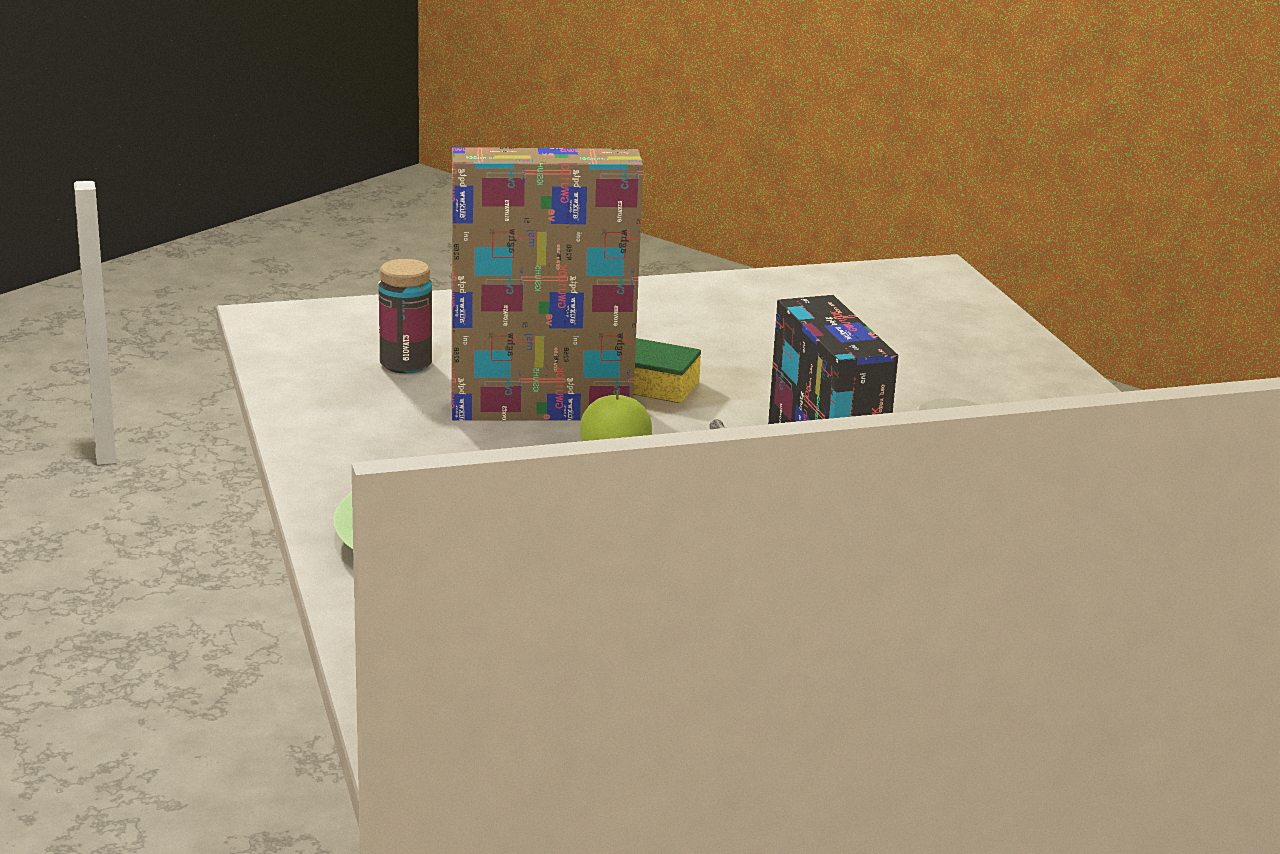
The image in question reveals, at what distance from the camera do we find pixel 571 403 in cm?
228.6

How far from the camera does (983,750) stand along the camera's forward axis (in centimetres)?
169.1

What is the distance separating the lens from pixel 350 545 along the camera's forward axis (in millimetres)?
1974

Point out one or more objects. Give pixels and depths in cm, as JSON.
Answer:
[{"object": "box", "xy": [543, 280], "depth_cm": 222.1}]

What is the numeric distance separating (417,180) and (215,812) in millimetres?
2760

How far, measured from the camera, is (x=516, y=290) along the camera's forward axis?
7.292ft

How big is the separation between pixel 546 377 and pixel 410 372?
0.666 ft

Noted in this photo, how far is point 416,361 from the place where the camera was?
2.384 meters

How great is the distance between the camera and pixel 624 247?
7.260 feet

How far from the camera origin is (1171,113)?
13.465 ft

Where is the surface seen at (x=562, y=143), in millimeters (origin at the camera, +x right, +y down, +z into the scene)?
(-194, -708, 5158)

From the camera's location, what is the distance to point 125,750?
3.009 m

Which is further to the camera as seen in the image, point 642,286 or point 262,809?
point 262,809

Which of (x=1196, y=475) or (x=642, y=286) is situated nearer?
(x=1196, y=475)

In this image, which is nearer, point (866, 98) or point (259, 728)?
point (259, 728)

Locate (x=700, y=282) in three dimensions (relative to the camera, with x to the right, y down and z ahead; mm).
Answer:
(79, -189, 2693)

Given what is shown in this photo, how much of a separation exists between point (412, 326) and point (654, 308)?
0.371 metres

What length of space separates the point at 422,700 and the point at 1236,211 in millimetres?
2963
